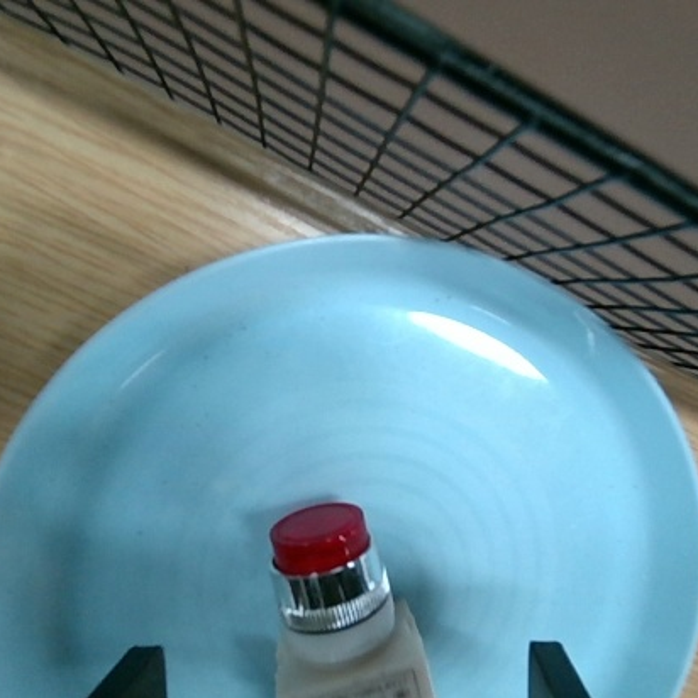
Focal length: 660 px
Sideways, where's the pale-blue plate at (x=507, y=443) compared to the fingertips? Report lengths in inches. right by 1.6 inches
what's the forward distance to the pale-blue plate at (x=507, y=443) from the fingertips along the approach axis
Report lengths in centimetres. 1.9 centimetres
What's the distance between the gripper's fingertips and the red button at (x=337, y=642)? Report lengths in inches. 0.4 inches
